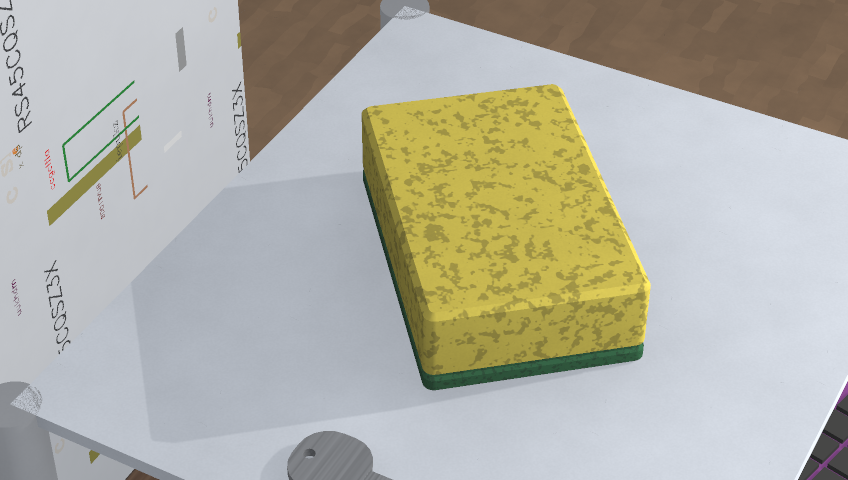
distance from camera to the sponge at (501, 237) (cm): 58
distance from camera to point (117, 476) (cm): 116
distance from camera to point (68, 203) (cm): 101
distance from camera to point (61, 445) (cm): 109
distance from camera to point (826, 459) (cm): 91
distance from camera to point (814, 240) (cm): 63
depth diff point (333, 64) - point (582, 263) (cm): 186
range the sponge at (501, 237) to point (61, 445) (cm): 58
